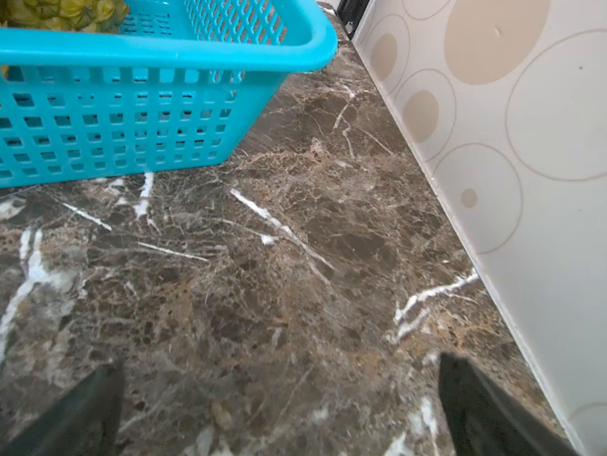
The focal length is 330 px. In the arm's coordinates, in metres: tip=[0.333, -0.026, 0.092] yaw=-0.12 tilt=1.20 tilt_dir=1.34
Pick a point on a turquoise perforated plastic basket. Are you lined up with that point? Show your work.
Turquoise perforated plastic basket: pixel (85, 106)
Spot straight below the gripper: (233, 425)
Gap right in the picture: about -0.089 m
Gap up in the picture: about 0.093 m
Picture right, in the arm's axes = (cos(yaw), sin(yaw)) = (cos(-0.12), sin(-0.12)) = (0.993, -0.120)
Picture up, in the arm's axes = (-sin(yaw), cos(yaw)) = (0.120, 0.993)
Move = gap right * picture right + gap up * picture up = -0.089 * (0.993, -0.120) + 0.093 * (0.120, 0.993) = (-0.077, 0.103) m
Target = tip + move = (0.333, -0.026) + (-0.077, 0.103) = (0.256, 0.077) m
Distance to move = sqrt((-0.077)^2 + 0.103^2) = 0.129 m
Lined up (within 0.02 m)? 0.129 >= 0.02, so no
